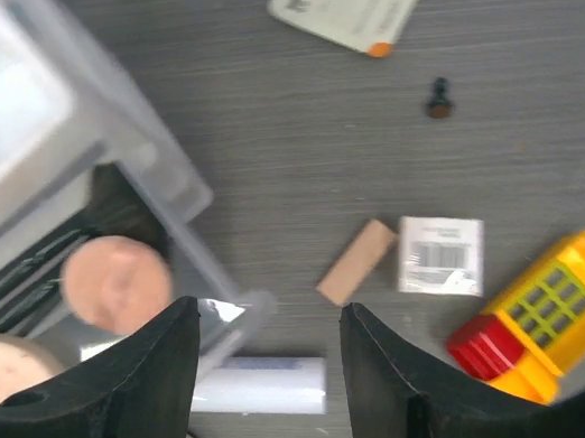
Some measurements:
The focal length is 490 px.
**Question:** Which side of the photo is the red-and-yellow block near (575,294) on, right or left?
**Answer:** right

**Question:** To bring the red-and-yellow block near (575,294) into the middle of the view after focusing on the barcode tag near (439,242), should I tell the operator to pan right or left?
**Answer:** right

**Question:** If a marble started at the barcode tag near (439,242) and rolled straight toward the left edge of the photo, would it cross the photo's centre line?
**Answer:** yes

